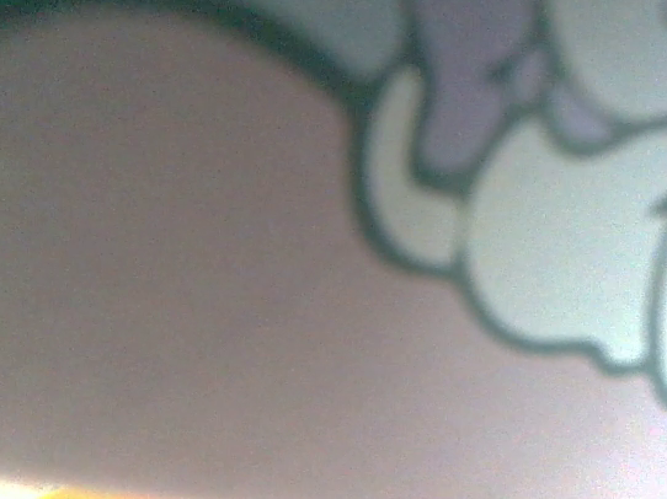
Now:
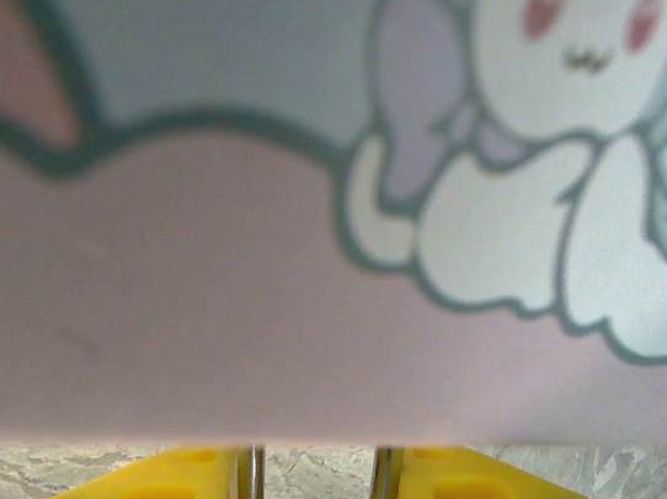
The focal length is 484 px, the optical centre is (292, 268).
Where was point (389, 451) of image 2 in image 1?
on the gripper
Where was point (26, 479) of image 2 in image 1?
out of view
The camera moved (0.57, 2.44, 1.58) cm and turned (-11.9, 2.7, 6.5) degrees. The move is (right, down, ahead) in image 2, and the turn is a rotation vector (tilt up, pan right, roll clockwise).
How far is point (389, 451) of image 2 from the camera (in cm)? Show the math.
Match in image 1: it moves with the camera, so can't triangulate
Depth by eye ≈ 7.4 cm
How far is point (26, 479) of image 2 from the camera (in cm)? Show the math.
Match in image 1: out of view, so can't triangulate
Depth by eye ≈ 11.2 cm
